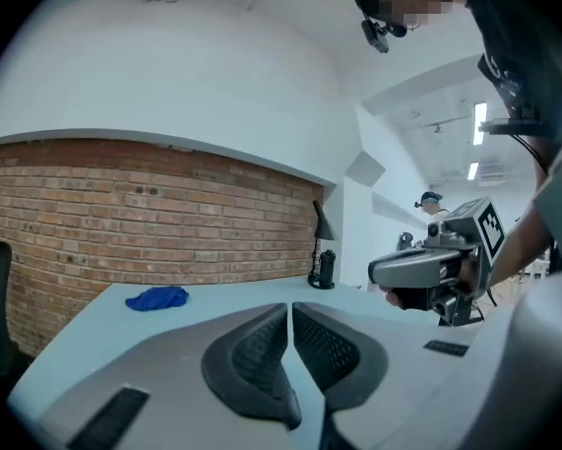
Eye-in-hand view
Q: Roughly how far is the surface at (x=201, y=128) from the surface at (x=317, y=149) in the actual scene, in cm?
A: 69.9 cm.
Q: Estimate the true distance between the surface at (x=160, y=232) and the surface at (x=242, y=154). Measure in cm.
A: 53.9 cm.
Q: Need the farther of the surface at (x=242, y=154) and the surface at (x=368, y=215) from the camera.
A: The surface at (x=368, y=215).
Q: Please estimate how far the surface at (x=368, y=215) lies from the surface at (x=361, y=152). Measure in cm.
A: 53.2 cm.
